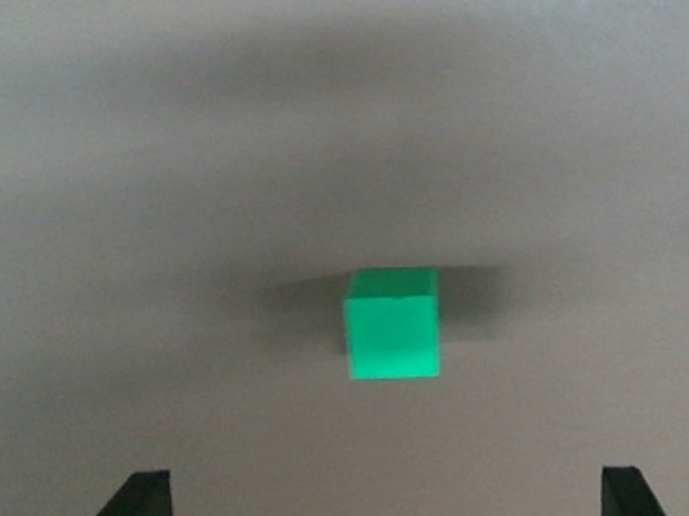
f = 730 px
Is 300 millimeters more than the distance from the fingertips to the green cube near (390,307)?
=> Yep
